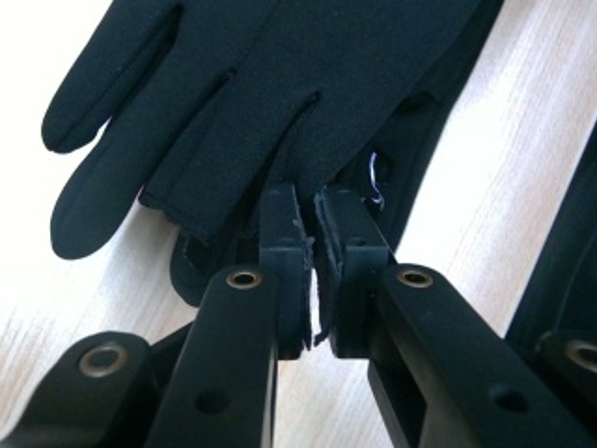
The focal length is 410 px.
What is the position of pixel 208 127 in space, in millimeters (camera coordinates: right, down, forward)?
(-31, -33, 137)

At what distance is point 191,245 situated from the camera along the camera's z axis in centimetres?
15.4

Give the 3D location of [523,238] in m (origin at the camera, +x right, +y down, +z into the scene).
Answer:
(0.101, 0.006, 0.186)

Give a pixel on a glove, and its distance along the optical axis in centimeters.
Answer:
(256, 84), 13.5 centimeters

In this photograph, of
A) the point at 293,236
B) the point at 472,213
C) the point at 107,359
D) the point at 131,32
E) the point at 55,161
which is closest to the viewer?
the point at 107,359

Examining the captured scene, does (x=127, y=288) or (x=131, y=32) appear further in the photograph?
(x=127, y=288)

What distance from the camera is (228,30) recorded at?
0.134m

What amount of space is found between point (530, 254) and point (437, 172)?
56 mm

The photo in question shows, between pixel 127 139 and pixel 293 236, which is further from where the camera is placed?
pixel 127 139

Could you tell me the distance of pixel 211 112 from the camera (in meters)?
0.137

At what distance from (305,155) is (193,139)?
0.136 feet

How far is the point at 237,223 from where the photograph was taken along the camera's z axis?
0.466ft

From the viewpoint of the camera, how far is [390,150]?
0.166 meters

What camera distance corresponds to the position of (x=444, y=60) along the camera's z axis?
171 millimetres

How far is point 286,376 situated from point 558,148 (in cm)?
16.0

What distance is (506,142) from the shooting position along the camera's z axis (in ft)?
0.616

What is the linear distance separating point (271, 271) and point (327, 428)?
118 mm

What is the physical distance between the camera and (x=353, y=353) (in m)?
0.090
